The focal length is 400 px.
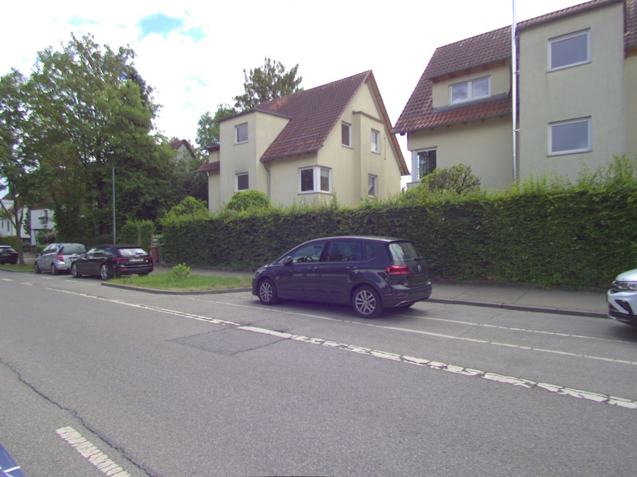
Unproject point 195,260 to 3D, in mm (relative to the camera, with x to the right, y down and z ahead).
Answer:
(-6069, 1086, 19264)

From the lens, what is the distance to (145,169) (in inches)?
1030

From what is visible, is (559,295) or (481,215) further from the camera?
(481,215)

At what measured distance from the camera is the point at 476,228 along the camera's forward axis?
11.8 m

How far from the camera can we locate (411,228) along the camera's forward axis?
1248cm

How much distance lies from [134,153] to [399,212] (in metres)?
20.6

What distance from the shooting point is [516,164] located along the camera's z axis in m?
15.2

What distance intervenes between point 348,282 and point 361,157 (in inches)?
662

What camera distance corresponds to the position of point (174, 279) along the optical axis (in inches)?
511

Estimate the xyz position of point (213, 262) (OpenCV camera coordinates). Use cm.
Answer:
(-492, 110, 1829)

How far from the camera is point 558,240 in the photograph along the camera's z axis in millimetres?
10281

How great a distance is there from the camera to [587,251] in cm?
988

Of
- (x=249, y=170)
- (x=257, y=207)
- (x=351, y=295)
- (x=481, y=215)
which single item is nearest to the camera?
(x=351, y=295)

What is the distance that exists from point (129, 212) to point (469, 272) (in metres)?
22.6

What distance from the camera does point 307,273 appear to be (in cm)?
844

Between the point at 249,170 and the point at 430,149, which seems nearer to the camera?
the point at 430,149

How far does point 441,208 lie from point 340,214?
3588 mm

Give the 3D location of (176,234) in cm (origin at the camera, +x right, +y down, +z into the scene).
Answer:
(-731, -18, 2005)

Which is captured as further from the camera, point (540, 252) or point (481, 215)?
point (481, 215)

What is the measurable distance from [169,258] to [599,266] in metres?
18.2

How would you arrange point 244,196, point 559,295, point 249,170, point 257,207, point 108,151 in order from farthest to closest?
point 108,151, point 249,170, point 244,196, point 257,207, point 559,295

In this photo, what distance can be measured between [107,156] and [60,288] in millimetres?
15511

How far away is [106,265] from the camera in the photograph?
15435 millimetres
